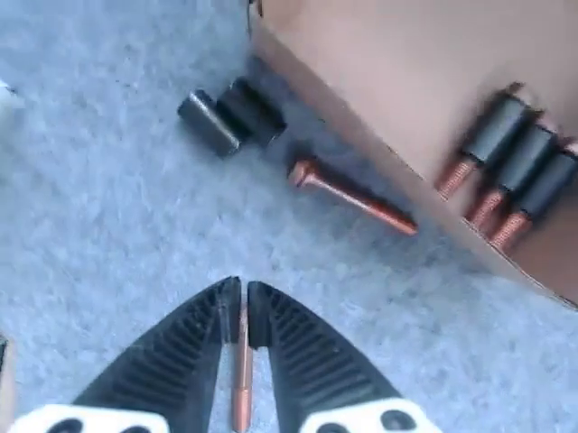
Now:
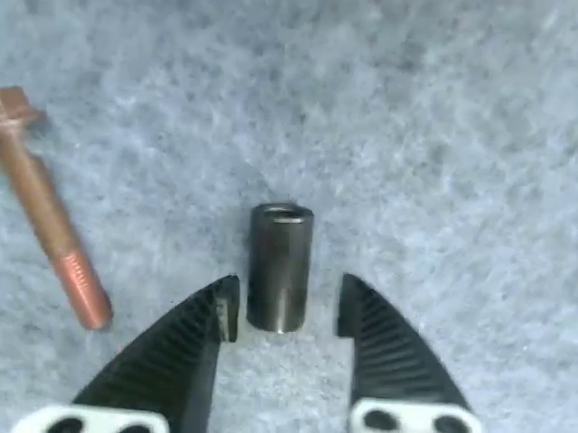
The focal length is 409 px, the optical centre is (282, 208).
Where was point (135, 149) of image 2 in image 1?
hidden
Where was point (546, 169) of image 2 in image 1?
[491, 384]
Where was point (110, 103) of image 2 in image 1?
hidden
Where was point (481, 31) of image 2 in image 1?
[466, 315]
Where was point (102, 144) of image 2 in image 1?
hidden
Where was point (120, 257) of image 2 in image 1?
[268, 386]
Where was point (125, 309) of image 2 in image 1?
[259, 416]
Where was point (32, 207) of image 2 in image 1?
[243, 354]
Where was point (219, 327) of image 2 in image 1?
on the gripper
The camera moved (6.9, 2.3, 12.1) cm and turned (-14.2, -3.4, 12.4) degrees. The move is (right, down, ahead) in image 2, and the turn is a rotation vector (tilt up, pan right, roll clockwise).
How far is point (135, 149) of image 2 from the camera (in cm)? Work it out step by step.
Same point in image 1: hidden, so can't triangulate
Estimated depth ≈ 11.1 cm
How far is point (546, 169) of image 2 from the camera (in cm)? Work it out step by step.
Same point in image 1: (491, 384)
Lens distortion: small
Corrected for the turn = (491, 384) rotated by (14.2, 3.4, -12.4) degrees = (531, 229)
Parallax in y = 229 − 169 = 60 px
Pixels from centre = 229 − 208 = 21 px
Depth = (focal length × move down − pixels from centre × move ahead) / parallax = (409 × 2.3 − 21 × 12.1) / 60 = (940.7 − 254.1) / 60 = 686.6 / 60 = 11.4 cm
